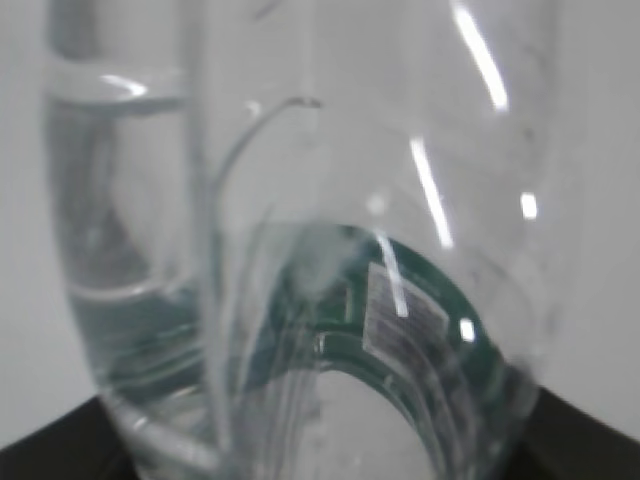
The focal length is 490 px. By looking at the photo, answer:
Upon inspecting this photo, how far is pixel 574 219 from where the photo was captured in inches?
11.49

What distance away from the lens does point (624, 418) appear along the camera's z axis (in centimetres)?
27.5

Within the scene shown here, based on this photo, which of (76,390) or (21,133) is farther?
(76,390)

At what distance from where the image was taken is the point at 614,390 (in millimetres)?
276

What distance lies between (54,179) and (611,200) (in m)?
0.32

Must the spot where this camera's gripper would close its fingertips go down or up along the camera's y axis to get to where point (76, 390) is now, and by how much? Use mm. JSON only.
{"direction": "down", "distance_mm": 80}

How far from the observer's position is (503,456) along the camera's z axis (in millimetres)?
71

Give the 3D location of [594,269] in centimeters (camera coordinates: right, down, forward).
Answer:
(15.6, 2.7, 28.3)

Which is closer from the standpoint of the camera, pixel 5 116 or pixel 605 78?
pixel 5 116

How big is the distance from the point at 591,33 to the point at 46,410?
15.30 inches

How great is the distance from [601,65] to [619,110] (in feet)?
0.10

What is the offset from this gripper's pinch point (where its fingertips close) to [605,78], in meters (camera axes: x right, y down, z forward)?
(0.170, -0.111, 0.174)

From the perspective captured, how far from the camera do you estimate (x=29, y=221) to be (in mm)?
262

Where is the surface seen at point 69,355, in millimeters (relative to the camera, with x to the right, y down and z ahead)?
(-154, 82, 302)

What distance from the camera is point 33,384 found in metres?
0.27

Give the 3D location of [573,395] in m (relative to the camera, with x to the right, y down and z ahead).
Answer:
(0.142, 0.098, 0.280)

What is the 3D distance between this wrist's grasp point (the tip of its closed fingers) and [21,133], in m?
0.21

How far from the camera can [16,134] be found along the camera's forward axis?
0.25 m

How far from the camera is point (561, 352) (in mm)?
283

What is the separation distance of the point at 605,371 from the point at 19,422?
0.32 metres

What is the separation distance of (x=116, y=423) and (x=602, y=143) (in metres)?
0.30

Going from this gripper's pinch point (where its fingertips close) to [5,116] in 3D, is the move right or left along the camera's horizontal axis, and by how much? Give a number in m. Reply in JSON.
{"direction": "left", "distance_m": 0.154}

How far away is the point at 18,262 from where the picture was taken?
9.99 inches

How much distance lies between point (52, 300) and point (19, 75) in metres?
0.12
